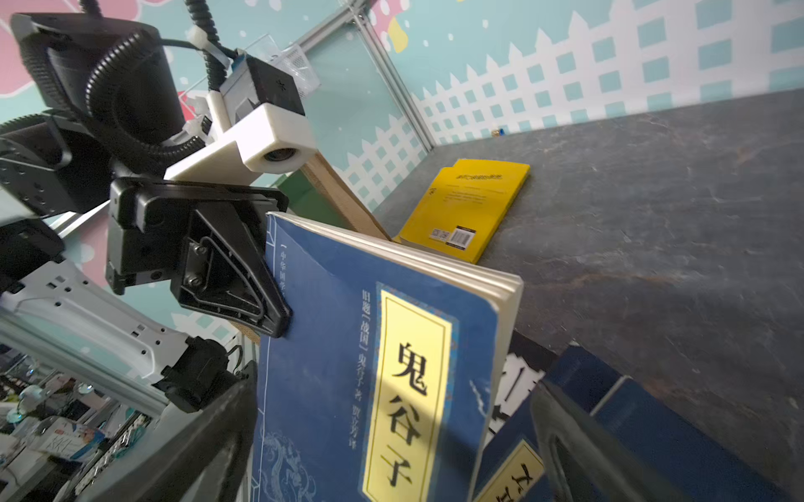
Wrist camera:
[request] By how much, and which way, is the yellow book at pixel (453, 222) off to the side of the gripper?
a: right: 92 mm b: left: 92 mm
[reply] a
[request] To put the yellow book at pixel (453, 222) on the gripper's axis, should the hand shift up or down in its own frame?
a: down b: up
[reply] a
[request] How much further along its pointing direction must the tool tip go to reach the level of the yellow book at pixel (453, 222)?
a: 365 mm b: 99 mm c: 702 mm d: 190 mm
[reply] a
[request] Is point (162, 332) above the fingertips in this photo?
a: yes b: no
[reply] a
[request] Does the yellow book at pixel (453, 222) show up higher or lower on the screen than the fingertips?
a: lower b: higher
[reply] b
